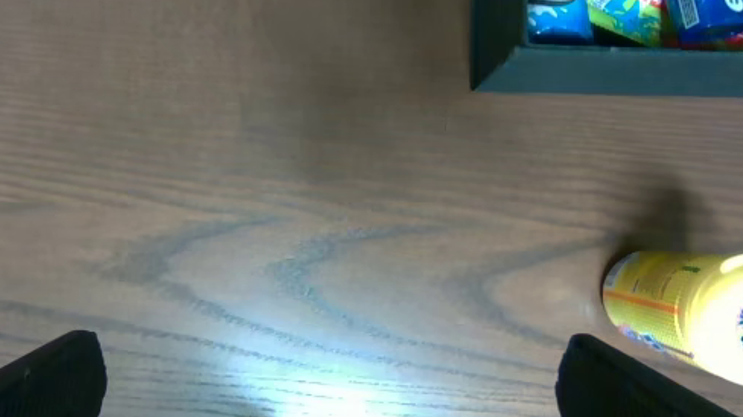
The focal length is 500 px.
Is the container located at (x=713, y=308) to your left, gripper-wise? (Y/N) N
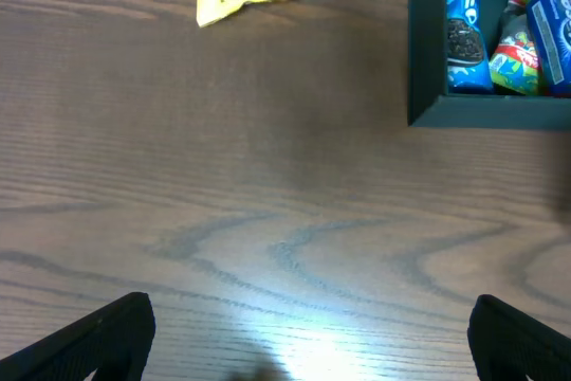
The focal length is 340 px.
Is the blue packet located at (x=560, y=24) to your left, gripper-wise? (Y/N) N
